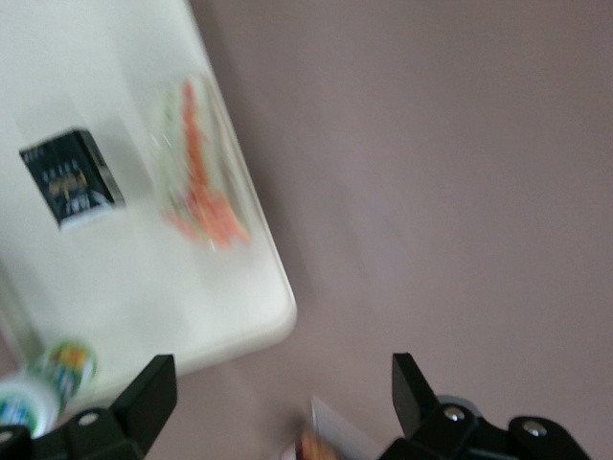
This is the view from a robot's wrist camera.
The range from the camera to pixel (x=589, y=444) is 0.418 metres.
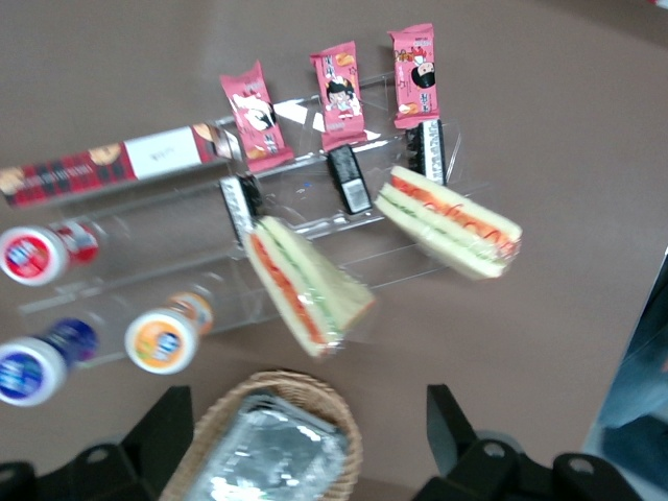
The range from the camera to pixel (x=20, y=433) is 0.589 metres.
